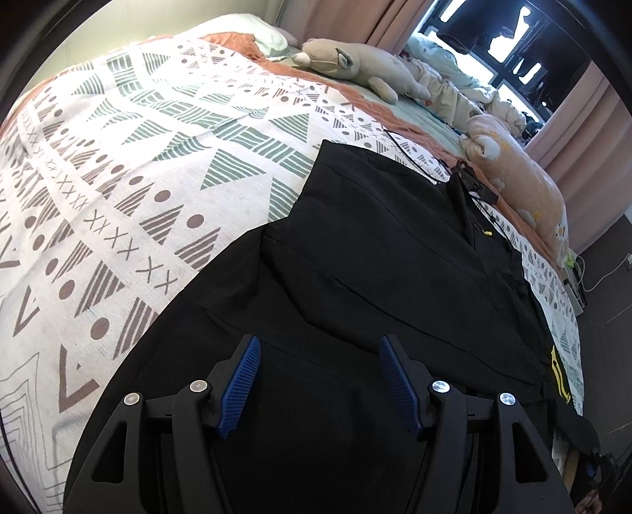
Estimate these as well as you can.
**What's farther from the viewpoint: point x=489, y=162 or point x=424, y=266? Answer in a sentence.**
Between point x=489, y=162 and point x=424, y=266, the more distant from the lens is point x=489, y=162.

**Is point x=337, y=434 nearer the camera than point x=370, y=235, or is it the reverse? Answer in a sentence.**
Of point x=337, y=434 and point x=370, y=235, the one in front from the camera's view is point x=337, y=434.

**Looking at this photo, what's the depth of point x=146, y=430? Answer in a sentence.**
Along the camera's viewing axis, point x=146, y=430 is 51 mm out.

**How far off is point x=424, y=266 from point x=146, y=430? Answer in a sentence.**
Point x=146, y=430 and point x=424, y=266 sit about 253 mm from each other.

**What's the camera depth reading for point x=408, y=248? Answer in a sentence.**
The photo places point x=408, y=248 at a depth of 238 mm.

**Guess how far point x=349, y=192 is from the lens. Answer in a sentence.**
From where the picture was taken, point x=349, y=192 is about 244 mm away.

